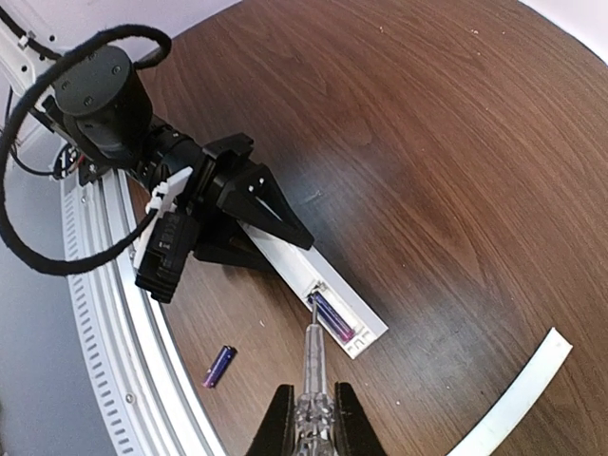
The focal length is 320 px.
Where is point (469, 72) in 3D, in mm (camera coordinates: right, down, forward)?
(202, -192, 338)

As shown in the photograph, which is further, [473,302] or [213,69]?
[213,69]

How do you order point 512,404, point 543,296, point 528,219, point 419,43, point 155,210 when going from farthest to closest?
point 419,43, point 528,219, point 543,296, point 512,404, point 155,210

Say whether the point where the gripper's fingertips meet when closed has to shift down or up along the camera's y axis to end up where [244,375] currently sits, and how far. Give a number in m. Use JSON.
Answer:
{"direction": "down", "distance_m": 0.075}

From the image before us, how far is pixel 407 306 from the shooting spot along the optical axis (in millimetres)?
254

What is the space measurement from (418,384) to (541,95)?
0.36 m

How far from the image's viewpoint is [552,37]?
0.34 metres

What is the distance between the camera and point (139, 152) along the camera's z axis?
226 millimetres

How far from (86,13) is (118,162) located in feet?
1.53

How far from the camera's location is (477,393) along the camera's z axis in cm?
21.3

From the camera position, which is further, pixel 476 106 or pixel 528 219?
pixel 476 106

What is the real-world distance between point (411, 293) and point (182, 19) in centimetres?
61.1

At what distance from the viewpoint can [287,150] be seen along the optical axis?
33.8 cm

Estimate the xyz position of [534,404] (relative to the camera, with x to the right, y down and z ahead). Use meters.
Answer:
(0.191, 0.150, 0.197)

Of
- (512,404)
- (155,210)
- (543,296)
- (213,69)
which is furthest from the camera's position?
(213,69)

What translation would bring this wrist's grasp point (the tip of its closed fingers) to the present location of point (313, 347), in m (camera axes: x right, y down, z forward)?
(0.000, -0.012, 0.017)

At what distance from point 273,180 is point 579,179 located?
1.057 ft

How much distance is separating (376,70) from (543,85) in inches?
8.91

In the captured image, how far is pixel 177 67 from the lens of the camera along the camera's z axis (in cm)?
45.2

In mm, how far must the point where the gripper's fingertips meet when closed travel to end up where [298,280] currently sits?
149

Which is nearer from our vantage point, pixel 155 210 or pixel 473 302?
pixel 155 210

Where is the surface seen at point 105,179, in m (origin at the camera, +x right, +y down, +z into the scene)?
(-0.280, -0.065, 0.383)

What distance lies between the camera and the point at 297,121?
13.83 inches

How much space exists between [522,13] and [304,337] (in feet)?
1.93

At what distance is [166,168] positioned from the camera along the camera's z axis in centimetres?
22.6

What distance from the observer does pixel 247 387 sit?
0.25 metres

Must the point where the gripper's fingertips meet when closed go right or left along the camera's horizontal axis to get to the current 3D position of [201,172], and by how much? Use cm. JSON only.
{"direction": "left", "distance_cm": 7.6}
